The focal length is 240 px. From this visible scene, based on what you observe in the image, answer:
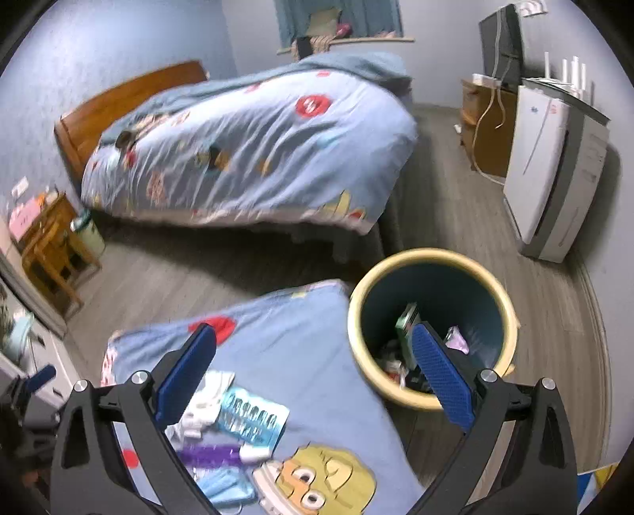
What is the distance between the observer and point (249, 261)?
0.839m

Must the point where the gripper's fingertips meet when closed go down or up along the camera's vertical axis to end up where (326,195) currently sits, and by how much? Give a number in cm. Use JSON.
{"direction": "up", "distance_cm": 14.2}

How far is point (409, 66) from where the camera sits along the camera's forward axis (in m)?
1.971

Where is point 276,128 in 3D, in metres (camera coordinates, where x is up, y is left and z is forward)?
(0.282, 0.080, 0.466)

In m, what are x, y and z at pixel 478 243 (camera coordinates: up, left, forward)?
(0.056, -0.586, 0.728)

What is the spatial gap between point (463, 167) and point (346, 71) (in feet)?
3.236

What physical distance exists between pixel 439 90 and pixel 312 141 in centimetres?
277.4

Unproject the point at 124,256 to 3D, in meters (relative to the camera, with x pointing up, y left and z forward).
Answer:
(0.017, 1.038, 1.041)

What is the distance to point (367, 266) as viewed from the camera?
60.4cm

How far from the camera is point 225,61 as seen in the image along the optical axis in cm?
225.9

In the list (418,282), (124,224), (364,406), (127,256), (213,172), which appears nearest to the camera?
(364,406)

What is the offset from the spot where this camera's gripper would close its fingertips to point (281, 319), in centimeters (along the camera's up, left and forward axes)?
(-5.8, 5.2, 24.6)

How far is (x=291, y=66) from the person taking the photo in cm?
58.5

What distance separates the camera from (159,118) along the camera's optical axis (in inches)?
34.56

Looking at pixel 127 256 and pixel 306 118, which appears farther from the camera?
pixel 127 256

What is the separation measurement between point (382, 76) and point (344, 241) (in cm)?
44.8

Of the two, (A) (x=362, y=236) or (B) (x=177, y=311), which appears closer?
(A) (x=362, y=236)

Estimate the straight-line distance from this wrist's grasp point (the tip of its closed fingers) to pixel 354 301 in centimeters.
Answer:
22.8

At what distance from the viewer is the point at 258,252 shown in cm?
85.9

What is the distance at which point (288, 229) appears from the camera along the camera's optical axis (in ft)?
2.080

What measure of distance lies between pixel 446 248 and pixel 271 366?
68.3 cm

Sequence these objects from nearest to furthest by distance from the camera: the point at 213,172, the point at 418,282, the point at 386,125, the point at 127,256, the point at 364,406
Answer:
the point at 364,406, the point at 386,125, the point at 418,282, the point at 213,172, the point at 127,256

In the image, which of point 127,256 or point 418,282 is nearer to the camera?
point 418,282

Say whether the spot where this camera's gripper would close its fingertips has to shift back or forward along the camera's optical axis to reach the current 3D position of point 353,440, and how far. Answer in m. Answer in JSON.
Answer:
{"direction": "forward", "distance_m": 0.105}

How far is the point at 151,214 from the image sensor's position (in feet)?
2.747

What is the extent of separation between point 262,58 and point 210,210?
301.0 cm

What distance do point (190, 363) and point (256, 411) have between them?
0.254 m
